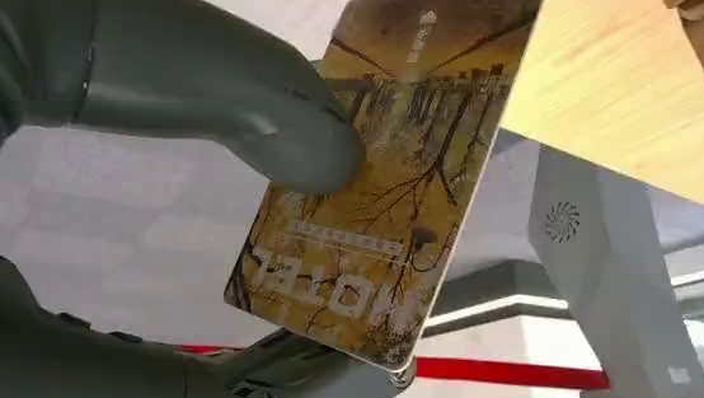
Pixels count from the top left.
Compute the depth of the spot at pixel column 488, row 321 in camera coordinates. 115.7in
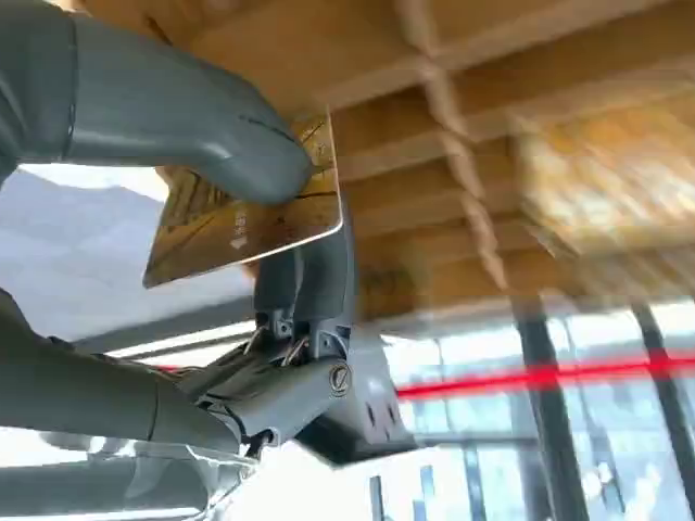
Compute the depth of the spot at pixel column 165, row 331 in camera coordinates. 135.3in
